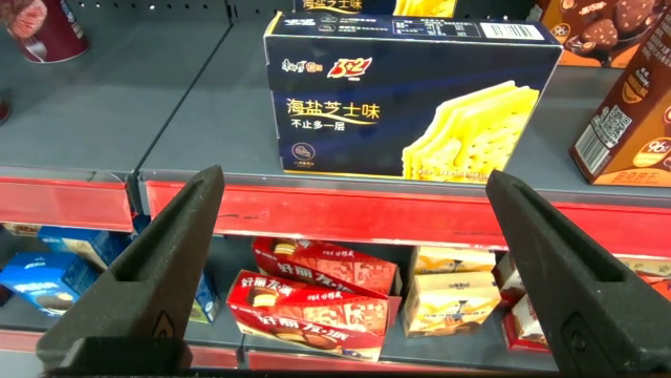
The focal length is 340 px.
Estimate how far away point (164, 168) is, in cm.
25.6
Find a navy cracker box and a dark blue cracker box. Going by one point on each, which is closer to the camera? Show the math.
Navy cracker box: pixel (406, 92), depth: about 19.6 cm
Dark blue cracker box: pixel (49, 277), depth: about 49.4 cm
Comparison: 19.6 < 49.4
Closer to the camera: navy cracker box
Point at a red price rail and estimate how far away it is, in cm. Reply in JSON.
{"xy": [278, 204], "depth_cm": 24.9}
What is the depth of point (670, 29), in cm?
18.4
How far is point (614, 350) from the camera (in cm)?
6.6
